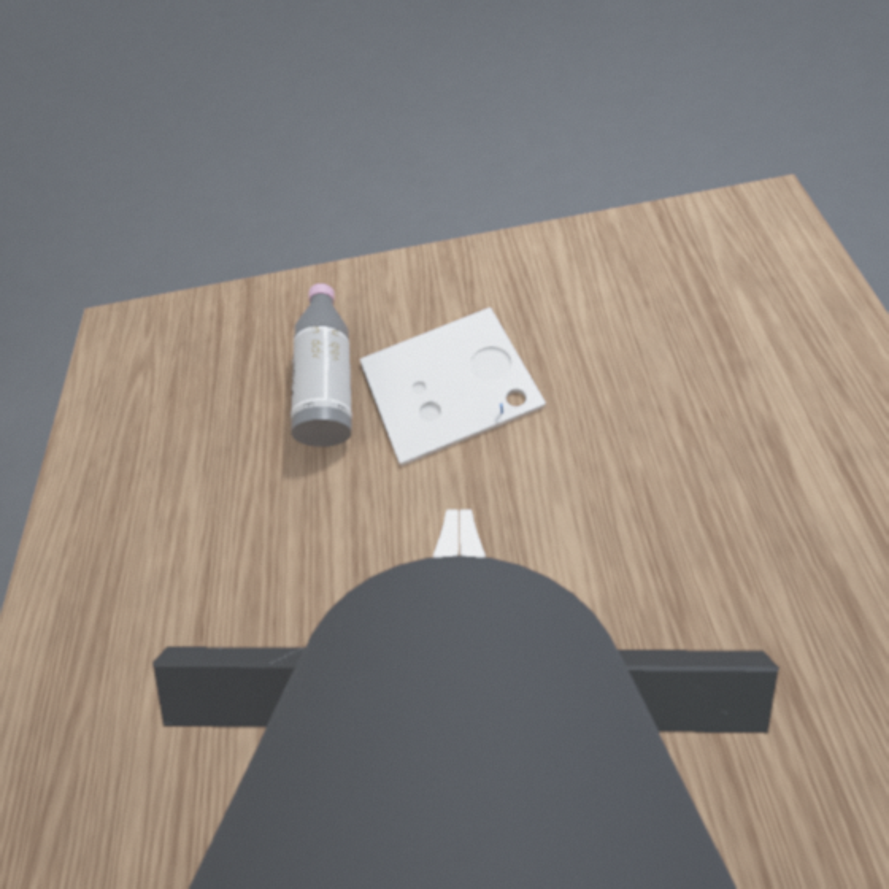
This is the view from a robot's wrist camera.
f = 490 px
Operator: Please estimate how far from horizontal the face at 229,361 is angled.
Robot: 0 deg
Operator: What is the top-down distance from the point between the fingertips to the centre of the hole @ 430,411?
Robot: 222mm
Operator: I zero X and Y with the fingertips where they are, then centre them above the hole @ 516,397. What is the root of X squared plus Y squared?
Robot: 227mm
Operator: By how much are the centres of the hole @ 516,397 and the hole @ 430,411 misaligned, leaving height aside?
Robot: 95mm
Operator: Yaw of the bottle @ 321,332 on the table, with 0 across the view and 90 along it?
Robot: 83 deg
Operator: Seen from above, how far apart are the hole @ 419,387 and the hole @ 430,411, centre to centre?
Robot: 34mm
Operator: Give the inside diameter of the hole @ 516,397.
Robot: 24mm
